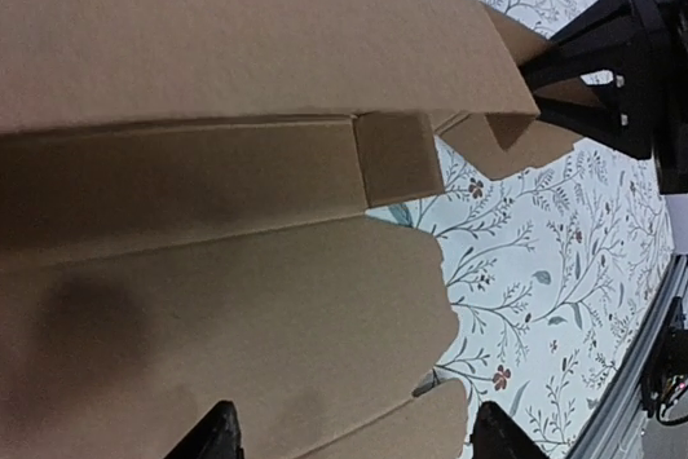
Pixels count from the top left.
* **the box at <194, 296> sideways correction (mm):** left by 61
